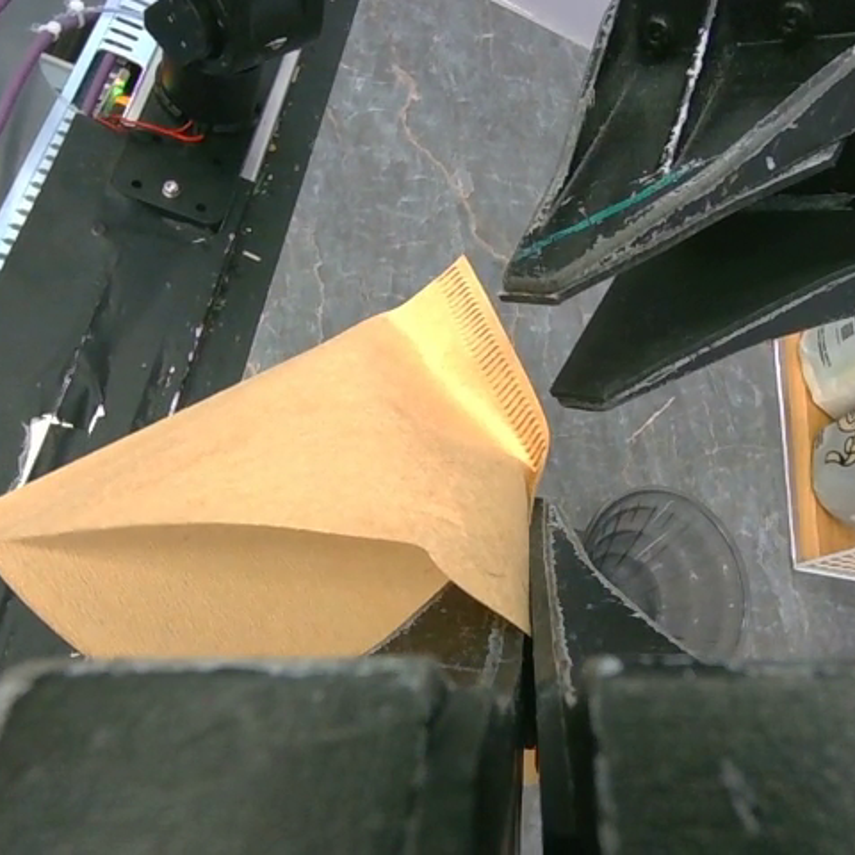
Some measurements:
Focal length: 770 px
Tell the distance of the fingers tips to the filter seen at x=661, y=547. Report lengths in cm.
29.2
